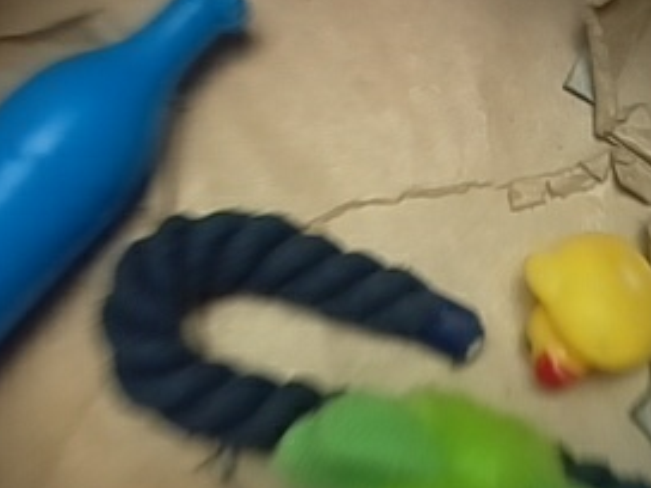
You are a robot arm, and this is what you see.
What's the range from the camera to the yellow duck in meters? (Use "NOT_FOUND" if it's out of view.)
around 0.168 m
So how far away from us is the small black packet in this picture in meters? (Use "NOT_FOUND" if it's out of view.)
NOT_FOUND
is there a blue bottle here
yes
